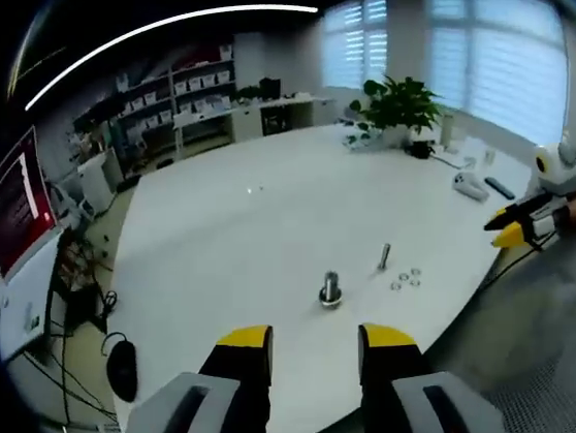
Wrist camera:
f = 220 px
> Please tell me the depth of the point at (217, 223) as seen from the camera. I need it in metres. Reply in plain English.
Looks like 0.545 metres.
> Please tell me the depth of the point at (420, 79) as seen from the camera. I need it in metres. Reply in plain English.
Looks like 1.994 metres.
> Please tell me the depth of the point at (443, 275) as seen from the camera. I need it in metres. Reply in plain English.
Looks like 0.332 metres.
